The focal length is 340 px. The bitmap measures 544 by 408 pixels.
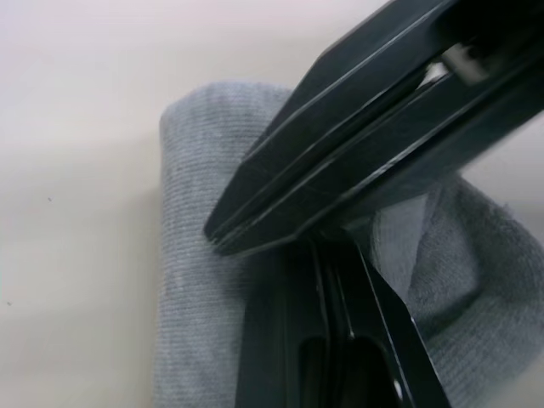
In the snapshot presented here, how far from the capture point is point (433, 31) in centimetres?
6.0

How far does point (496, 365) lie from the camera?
3.20 inches

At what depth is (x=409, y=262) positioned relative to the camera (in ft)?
0.285

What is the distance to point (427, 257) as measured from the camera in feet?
0.306

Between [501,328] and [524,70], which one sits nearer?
[524,70]

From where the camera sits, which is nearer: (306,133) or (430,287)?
(306,133)

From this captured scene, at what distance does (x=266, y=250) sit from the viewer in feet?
0.253

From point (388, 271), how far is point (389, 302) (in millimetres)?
19

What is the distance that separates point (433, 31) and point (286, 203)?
4.2cm

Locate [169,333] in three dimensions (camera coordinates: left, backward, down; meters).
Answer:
(0.023, -0.076, 0.029)

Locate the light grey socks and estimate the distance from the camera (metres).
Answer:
[191,256], 0.079 metres

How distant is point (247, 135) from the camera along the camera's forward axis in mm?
82

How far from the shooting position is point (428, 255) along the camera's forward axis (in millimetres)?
93

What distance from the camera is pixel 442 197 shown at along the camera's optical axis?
0.099m

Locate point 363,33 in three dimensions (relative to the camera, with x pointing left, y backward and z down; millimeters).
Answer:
(-18, -61, -32)

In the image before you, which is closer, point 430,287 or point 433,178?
point 433,178

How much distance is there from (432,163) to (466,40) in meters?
0.023
